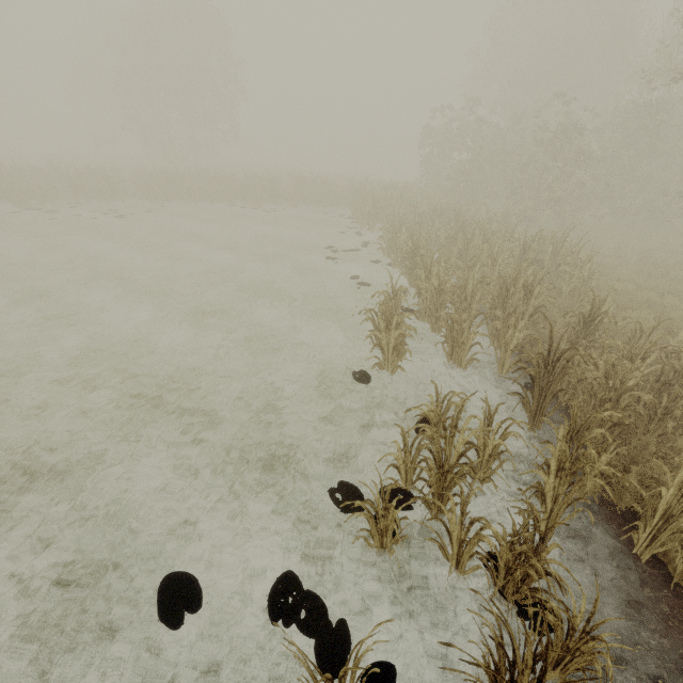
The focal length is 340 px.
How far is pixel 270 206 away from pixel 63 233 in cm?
1137

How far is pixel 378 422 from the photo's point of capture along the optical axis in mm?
6258

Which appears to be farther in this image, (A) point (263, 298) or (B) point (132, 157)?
(B) point (132, 157)

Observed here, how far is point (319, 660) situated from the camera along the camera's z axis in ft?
10.1

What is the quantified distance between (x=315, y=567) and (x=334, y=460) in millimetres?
1619

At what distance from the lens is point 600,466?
350 cm

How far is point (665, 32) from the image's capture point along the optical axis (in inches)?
723

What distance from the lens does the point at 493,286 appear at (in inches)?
370

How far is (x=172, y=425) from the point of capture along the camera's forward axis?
6156 millimetres

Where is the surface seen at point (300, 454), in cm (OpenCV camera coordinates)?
(-68, 188, 569)

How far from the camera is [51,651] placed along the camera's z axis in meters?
3.44

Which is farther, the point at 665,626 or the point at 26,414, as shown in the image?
the point at 26,414

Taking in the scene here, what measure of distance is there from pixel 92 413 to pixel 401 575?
597cm

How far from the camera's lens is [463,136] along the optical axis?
20.3 meters

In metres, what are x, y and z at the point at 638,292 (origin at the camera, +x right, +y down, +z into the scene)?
(8.82, -1.44, 10.13)

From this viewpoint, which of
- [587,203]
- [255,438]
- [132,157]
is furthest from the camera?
[132,157]

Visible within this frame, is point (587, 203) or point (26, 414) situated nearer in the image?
point (26, 414)

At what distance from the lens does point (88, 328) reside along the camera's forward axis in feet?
29.1

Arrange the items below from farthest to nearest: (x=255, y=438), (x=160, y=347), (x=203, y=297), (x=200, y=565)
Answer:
(x=203, y=297)
(x=160, y=347)
(x=255, y=438)
(x=200, y=565)

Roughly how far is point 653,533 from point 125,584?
6.05 meters

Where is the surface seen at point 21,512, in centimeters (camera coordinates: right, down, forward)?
(-436, 234, 466)

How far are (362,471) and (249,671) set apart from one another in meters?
2.63
